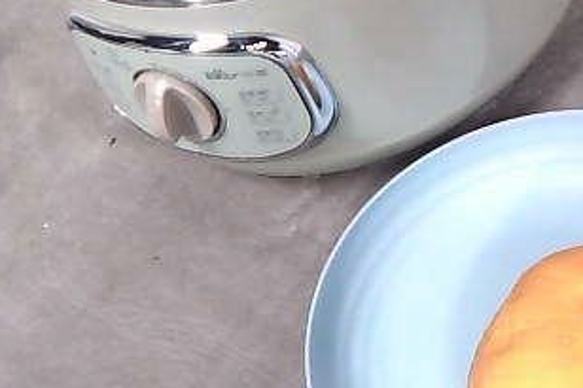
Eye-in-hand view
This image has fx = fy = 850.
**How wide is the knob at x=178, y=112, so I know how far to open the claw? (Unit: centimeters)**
3.8 centimeters

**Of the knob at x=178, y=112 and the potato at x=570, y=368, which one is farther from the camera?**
the knob

